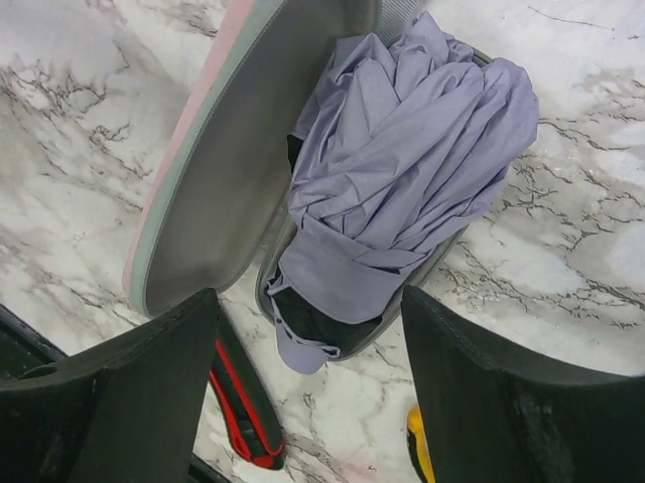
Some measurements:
Q: Measure the sideways offset of the lid at pixel <222, 151> from the jaws. Use centimeters. Roughly is fine. Answer in JSON. Count right as positive.
A: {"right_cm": -3}
